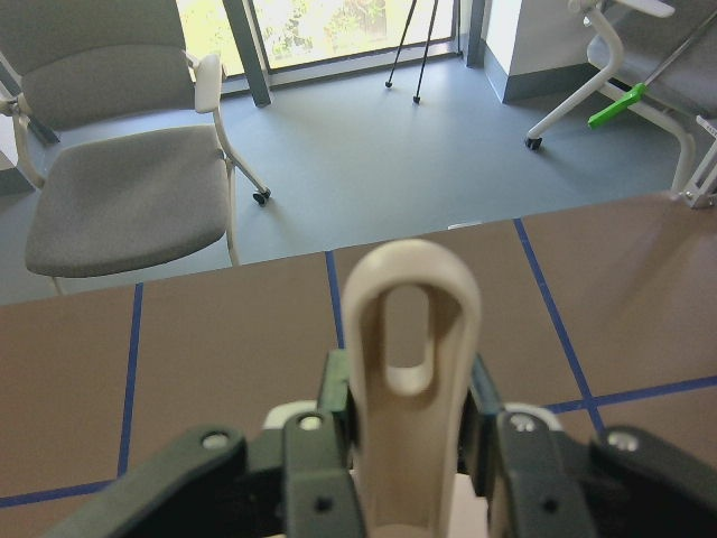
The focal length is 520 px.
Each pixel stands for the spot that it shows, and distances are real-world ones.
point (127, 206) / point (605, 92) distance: 1.29 m
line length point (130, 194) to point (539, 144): 1.24 m
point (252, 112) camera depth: 1.99 m
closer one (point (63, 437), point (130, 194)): point (63, 437)
